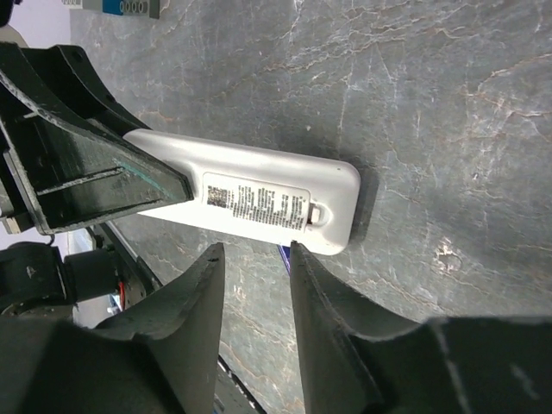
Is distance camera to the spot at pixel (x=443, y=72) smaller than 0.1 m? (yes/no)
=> no
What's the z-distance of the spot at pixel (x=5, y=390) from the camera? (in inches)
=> I'd say 1.1 in.
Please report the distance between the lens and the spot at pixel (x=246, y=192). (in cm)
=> It's roughly 18.6 cm from the lens.
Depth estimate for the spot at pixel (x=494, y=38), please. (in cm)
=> Estimated at 13.9 cm.
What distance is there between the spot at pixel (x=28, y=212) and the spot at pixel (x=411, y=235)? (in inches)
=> Close to 7.8 in.
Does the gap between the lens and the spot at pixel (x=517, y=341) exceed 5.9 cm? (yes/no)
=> no
